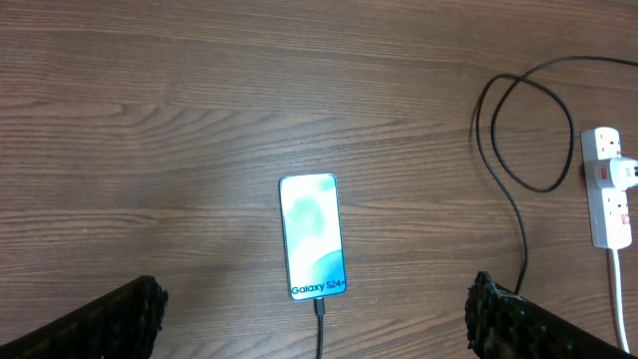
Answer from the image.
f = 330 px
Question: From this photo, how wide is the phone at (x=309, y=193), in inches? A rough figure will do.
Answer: 3 inches

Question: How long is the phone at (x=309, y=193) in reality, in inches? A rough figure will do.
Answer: 6 inches

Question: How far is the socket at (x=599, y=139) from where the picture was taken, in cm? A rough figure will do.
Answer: 55 centimeters

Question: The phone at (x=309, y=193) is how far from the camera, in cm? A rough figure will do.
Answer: 42 centimeters

